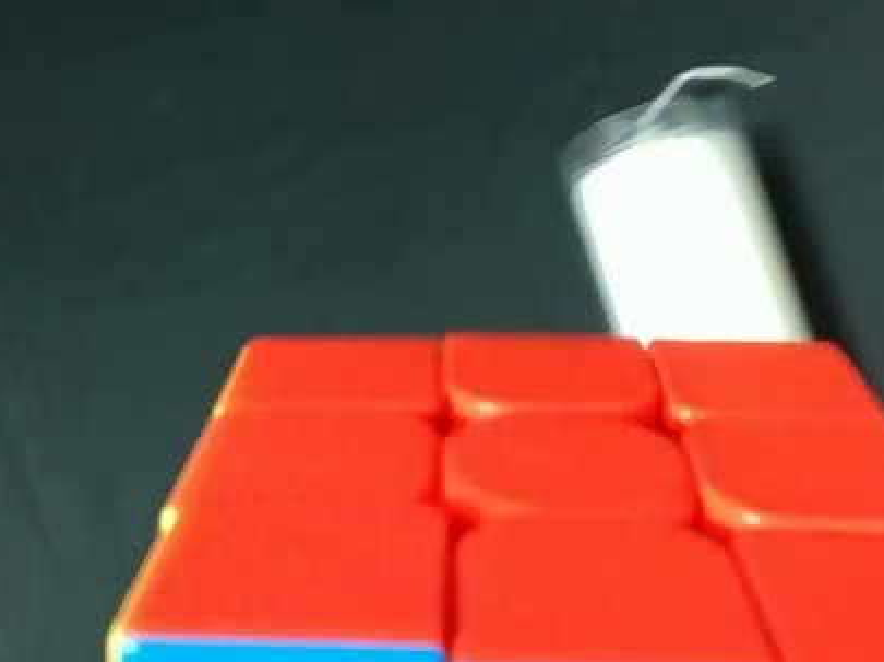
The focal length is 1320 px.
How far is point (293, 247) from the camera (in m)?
0.435
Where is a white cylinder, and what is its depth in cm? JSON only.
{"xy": [671, 210], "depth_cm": 36.8}
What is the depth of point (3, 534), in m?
0.444
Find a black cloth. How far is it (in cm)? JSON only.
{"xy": [114, 129], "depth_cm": 45.2}
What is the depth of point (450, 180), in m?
0.427
